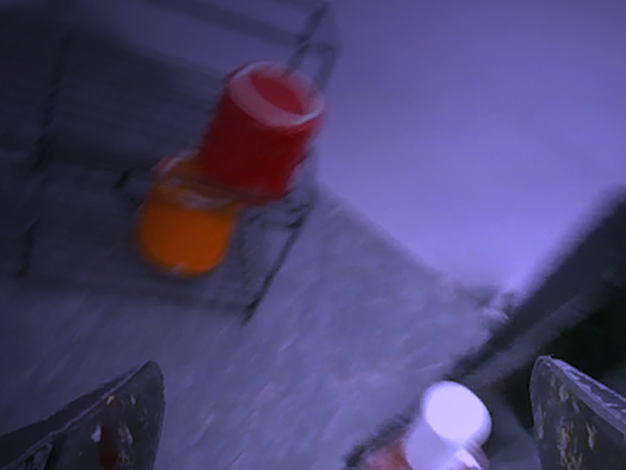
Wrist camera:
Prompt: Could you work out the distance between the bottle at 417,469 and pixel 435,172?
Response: About 68 centimeters

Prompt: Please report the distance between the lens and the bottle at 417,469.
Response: About 18 centimeters

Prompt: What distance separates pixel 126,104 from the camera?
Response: About 82 centimeters

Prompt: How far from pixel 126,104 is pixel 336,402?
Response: About 44 centimeters

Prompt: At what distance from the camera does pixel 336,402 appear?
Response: About 65 centimeters

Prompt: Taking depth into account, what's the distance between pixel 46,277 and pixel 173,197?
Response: About 14 centimeters

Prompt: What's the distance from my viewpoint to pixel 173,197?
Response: About 60 centimeters

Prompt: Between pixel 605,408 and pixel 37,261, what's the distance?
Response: About 59 centimeters

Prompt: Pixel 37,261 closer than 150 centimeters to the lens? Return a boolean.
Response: True

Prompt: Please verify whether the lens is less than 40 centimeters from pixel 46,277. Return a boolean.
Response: False

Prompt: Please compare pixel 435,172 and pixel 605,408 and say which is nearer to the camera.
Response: Pixel 605,408

